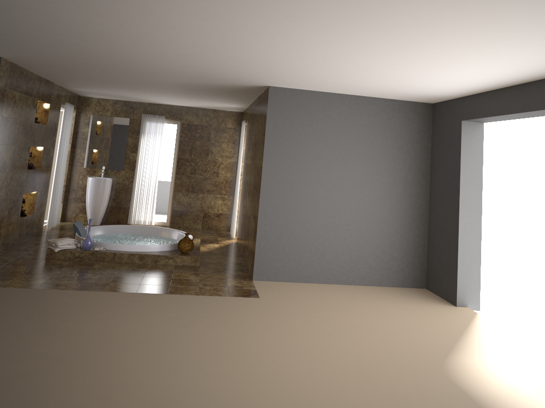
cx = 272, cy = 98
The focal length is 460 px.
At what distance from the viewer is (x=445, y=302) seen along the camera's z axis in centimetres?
556

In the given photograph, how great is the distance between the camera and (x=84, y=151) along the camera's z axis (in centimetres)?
929

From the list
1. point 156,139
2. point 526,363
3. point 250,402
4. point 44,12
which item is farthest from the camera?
point 156,139

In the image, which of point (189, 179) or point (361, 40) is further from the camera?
point (189, 179)

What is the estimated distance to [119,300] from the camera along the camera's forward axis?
181 inches

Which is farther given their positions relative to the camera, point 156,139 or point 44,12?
point 156,139

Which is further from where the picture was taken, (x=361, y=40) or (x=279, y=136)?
(x=279, y=136)

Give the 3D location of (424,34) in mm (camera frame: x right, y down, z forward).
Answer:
(1089, -460, 3296)

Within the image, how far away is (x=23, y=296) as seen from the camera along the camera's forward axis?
449cm

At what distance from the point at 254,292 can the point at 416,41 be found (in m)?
3.47

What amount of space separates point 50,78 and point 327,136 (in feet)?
14.4

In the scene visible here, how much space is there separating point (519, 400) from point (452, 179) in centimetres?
283

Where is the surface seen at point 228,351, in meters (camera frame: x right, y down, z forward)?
(-0.35, 2.00, 3.62)

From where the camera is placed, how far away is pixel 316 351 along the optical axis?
376cm

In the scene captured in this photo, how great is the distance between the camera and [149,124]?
9540 mm

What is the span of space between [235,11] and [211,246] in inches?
222

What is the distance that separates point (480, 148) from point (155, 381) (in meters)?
4.45

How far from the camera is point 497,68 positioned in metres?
4.12

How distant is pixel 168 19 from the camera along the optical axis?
3.46m

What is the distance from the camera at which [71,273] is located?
5.41 metres

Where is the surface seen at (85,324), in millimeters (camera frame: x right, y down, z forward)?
(-1588, 1931, 3915)

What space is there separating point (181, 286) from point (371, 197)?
8.75 ft

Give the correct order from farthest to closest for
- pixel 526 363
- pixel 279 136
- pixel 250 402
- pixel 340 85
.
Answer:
pixel 279 136 → pixel 340 85 → pixel 526 363 → pixel 250 402
